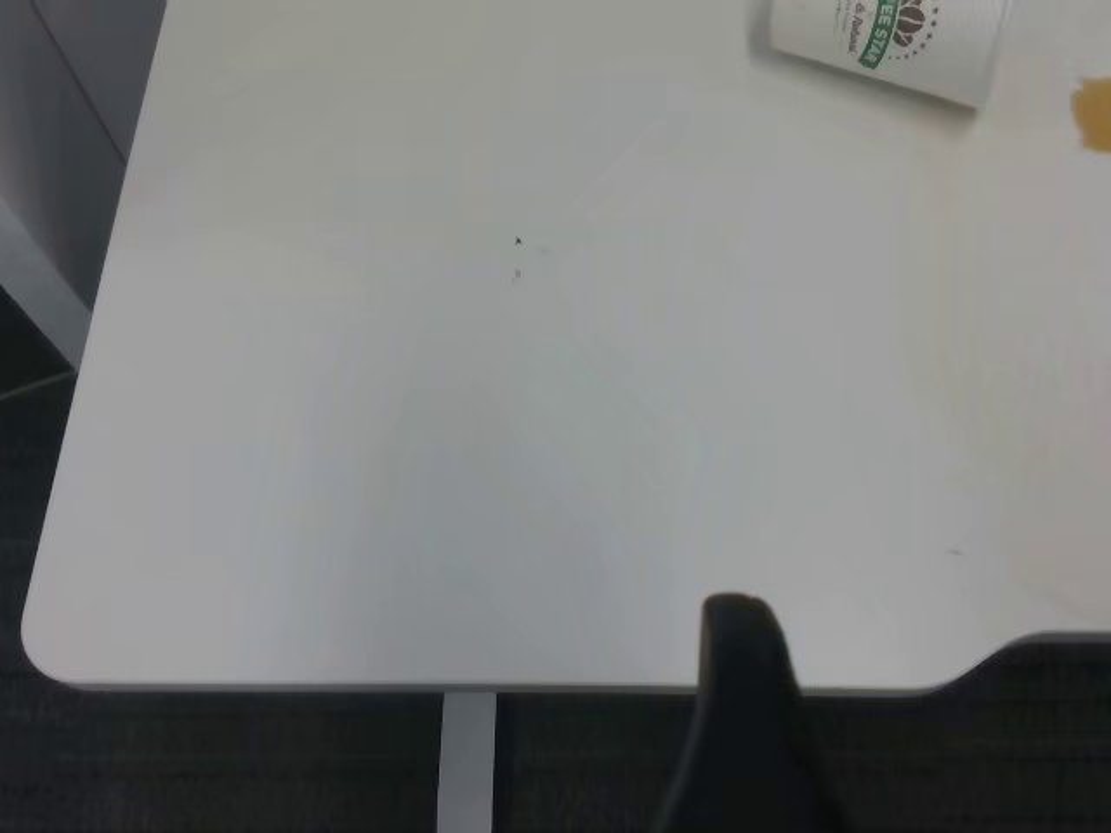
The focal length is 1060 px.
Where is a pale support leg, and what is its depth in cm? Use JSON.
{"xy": [464, 802], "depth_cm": 129.8}
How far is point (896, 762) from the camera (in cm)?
131.0
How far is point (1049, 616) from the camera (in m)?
0.478
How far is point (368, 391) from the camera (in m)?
0.537
